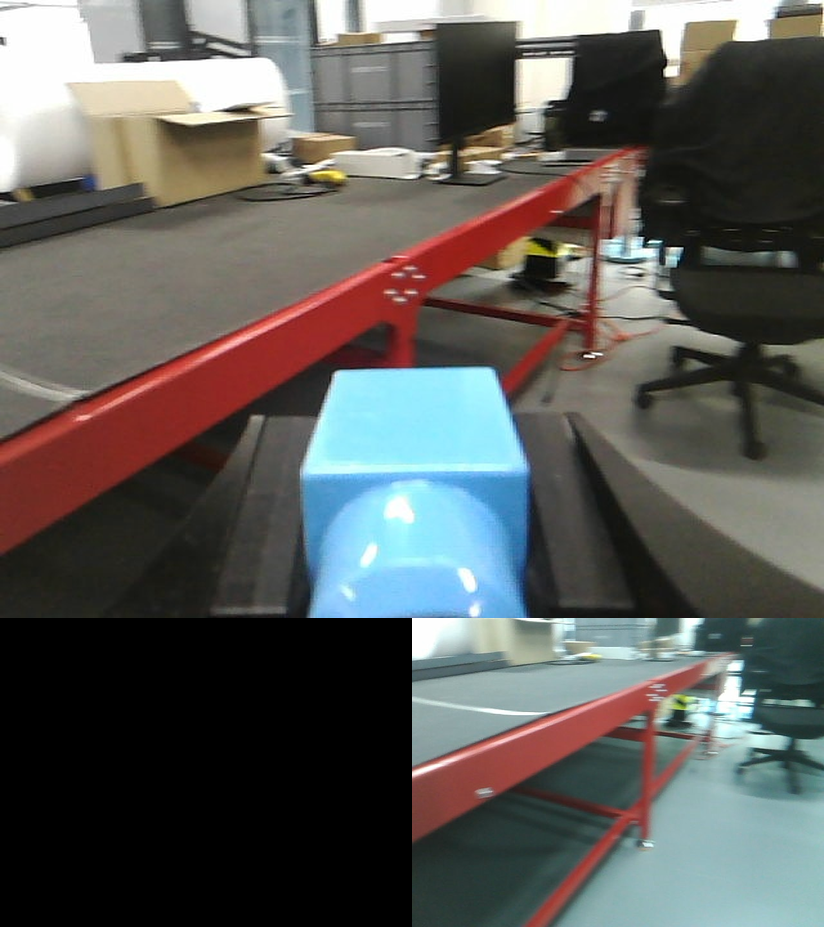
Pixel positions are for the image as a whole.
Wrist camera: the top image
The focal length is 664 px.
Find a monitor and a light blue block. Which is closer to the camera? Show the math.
Monitor: at (477, 78), depth ≈ 190.0 cm
Light blue block: at (419, 439), depth ≈ 9.7 cm
Comparison: 9.7 < 190.0
Closer: light blue block
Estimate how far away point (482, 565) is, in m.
0.08
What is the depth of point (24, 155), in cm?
189.6
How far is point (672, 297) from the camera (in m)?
1.93
